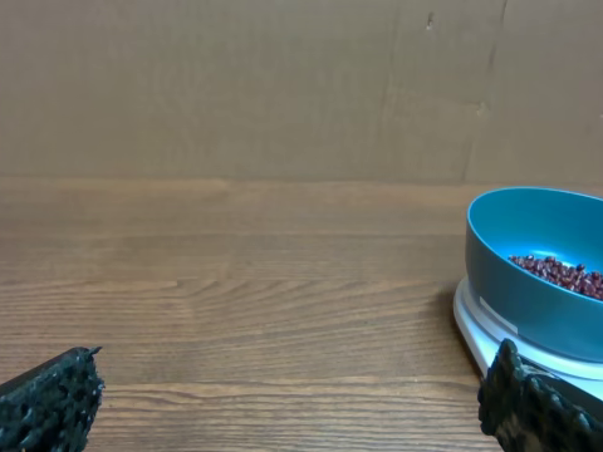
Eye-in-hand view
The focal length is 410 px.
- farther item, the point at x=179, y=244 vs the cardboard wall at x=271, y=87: cardboard wall at x=271, y=87
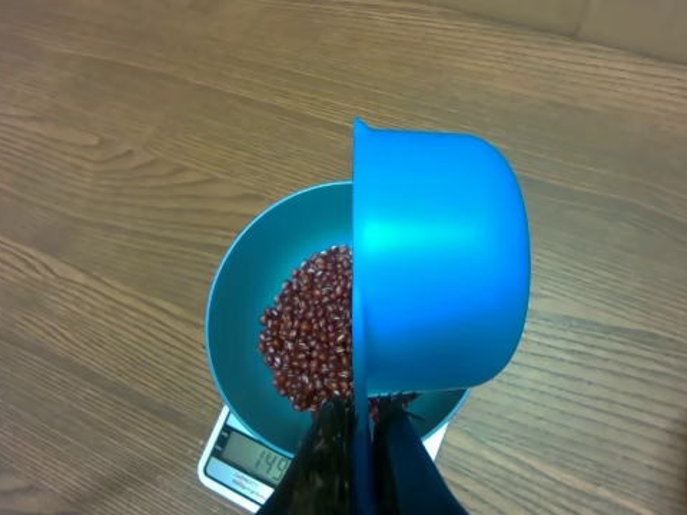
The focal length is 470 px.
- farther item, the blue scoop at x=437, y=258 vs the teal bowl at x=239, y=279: teal bowl
